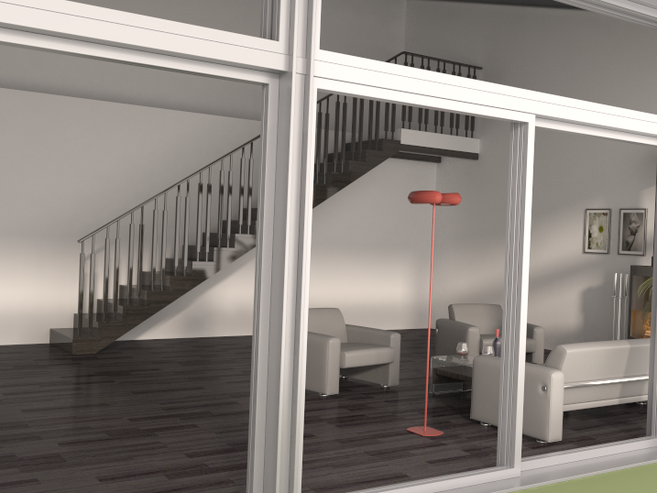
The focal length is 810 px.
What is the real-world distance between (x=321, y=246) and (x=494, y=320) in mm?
3493

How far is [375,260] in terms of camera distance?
12539 mm

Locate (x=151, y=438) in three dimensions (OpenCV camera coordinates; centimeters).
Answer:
(-121, 131, 562)

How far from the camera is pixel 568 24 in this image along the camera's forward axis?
427 inches

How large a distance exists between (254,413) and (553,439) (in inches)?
105

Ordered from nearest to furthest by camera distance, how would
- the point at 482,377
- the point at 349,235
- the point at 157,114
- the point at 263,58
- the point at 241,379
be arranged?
the point at 263,58 < the point at 482,377 < the point at 241,379 < the point at 157,114 < the point at 349,235

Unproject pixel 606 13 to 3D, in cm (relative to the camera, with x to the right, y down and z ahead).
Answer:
(188, -158, 542)

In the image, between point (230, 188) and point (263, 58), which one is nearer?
point (263, 58)

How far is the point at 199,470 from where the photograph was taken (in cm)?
490

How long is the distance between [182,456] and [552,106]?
3.18 m

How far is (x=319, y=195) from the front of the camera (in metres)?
10.8

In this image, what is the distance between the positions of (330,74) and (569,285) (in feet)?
24.7

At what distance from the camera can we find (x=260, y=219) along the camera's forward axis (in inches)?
158

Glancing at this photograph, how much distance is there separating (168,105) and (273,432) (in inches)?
336

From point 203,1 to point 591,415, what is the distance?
827 cm

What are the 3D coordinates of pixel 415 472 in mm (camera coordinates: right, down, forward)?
(537, 1391, 4989)

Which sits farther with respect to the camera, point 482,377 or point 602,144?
point 602,144

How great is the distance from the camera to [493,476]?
15.6 ft

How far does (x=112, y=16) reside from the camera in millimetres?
3482

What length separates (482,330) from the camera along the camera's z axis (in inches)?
362

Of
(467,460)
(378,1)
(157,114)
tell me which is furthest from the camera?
(378,1)

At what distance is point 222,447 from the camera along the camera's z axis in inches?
214

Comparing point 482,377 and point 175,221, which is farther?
point 175,221
